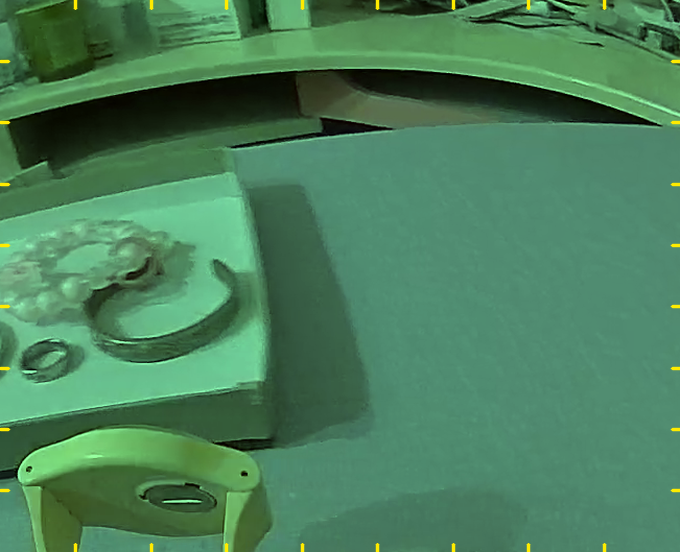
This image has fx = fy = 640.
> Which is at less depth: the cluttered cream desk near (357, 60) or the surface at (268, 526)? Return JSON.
{"estimate": "surface at (268, 526)"}
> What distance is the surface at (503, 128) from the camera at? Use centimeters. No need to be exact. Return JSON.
{"estimate_cm": 42}
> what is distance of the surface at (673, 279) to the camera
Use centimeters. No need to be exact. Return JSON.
{"estimate_cm": 28}
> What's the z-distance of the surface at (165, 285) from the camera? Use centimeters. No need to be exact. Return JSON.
{"estimate_cm": 28}
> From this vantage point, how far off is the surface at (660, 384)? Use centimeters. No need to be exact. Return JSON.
{"estimate_cm": 22}
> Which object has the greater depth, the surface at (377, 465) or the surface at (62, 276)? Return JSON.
{"estimate": "surface at (62, 276)"}
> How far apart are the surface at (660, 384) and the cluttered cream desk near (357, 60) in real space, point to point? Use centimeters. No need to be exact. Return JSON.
{"estimate_cm": 52}
